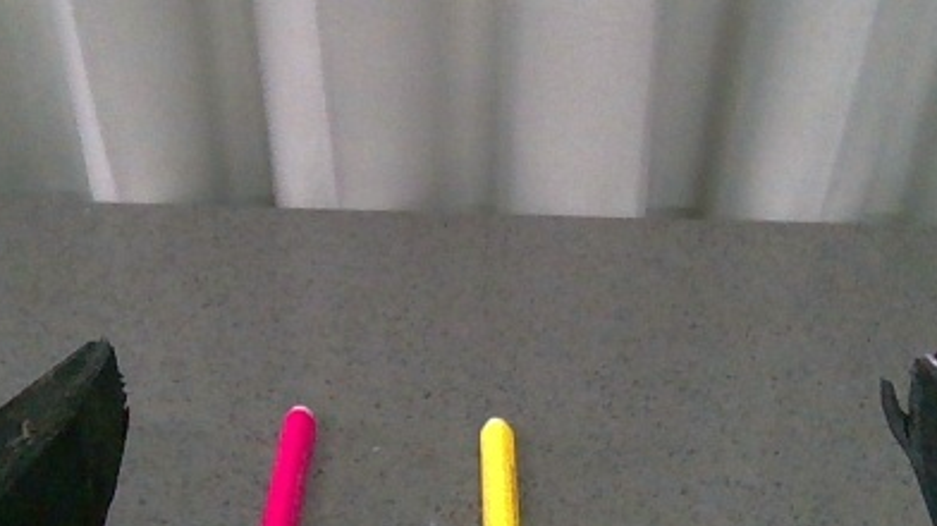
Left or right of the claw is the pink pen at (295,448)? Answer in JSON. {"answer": "left"}
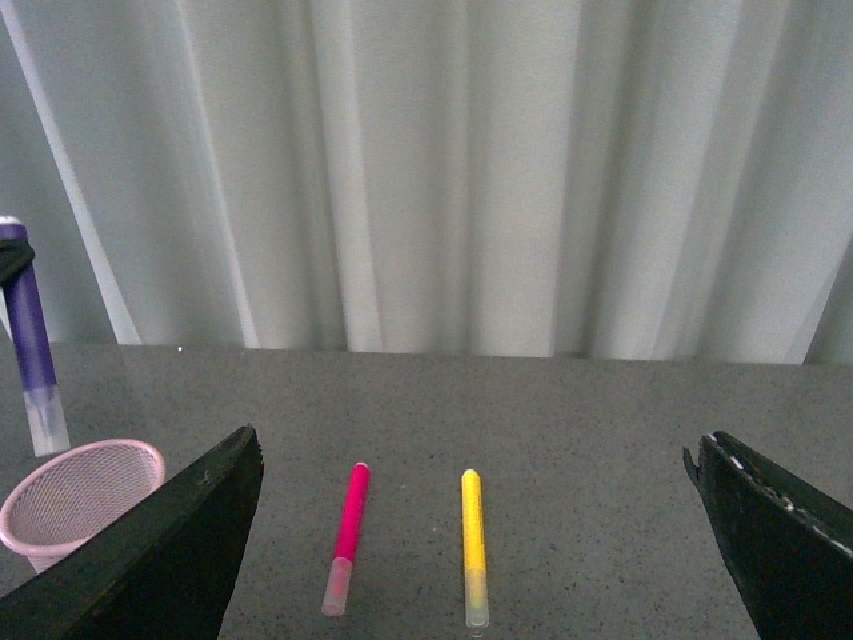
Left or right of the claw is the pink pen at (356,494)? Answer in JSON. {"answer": "left"}
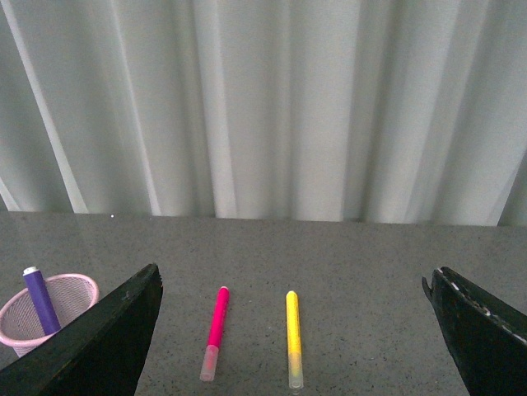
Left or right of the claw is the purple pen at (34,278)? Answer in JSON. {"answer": "left"}
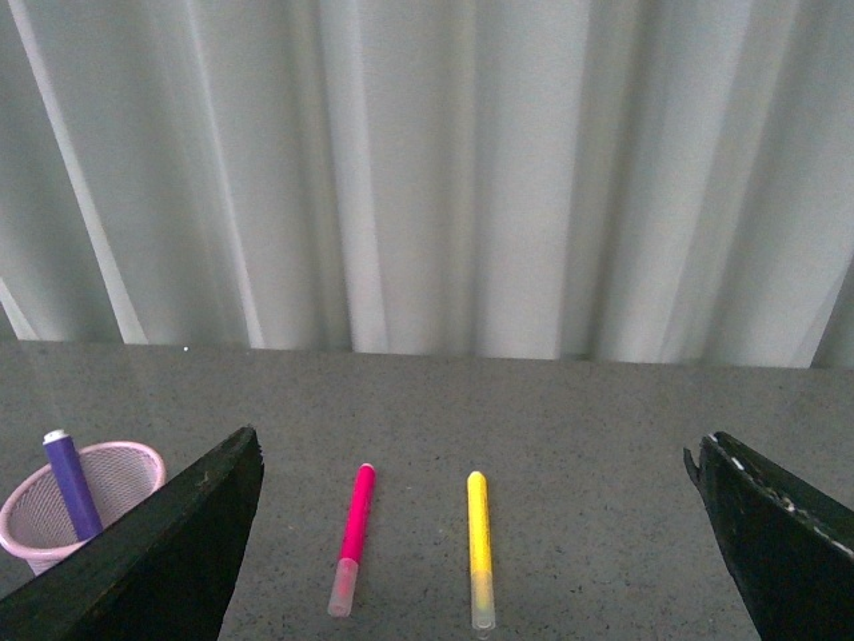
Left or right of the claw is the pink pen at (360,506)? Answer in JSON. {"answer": "left"}
